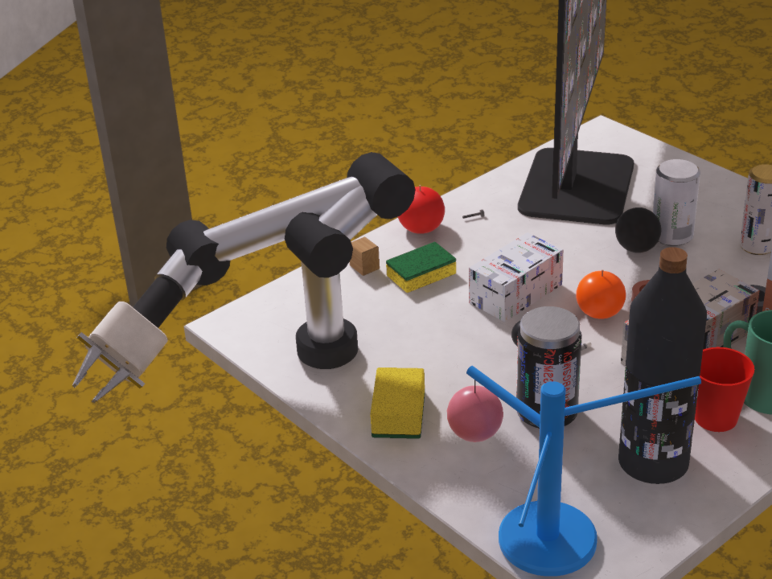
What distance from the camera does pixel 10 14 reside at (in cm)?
453.2

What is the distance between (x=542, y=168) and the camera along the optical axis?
2.26 m

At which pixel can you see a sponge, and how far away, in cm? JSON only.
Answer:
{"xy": [420, 267], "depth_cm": 200.1}

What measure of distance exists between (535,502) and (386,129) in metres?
2.63

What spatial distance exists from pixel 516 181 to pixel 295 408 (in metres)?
0.67

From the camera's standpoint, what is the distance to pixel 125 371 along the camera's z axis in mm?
1728

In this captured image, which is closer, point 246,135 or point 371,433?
point 371,433

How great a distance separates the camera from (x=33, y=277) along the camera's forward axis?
11.585 feet

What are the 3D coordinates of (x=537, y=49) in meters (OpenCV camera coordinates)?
(0.519, -0.822, 4.549)

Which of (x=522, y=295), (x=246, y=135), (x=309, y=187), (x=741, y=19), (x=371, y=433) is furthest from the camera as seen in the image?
(x=741, y=19)

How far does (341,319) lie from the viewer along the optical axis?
6.046 ft

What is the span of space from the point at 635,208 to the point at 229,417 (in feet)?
4.28

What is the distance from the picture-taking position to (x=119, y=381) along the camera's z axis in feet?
5.64

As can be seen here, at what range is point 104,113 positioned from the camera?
303.6 cm

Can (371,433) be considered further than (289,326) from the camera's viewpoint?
No

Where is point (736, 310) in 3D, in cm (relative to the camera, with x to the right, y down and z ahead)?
(48.1, 2.8, 182.7)

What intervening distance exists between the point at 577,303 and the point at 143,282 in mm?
1657

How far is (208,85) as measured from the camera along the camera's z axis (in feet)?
14.53
